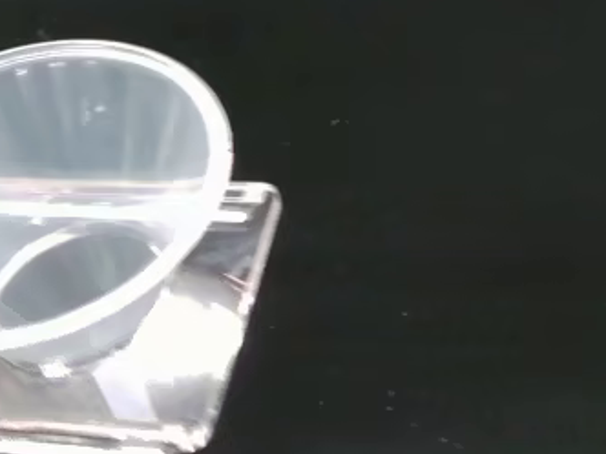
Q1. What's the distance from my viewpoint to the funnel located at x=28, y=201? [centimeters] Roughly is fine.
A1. 28

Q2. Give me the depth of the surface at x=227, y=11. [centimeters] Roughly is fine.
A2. 68

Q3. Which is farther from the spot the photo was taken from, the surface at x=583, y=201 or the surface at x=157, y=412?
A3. surface at x=583, y=201

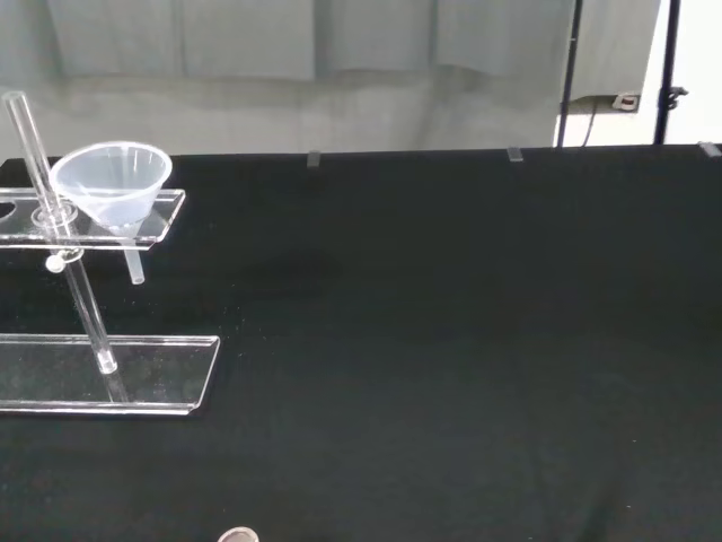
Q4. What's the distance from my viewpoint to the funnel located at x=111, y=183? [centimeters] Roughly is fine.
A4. 58

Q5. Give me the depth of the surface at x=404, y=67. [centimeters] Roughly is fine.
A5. 130

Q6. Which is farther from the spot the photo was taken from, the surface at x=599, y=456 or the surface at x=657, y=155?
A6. surface at x=657, y=155

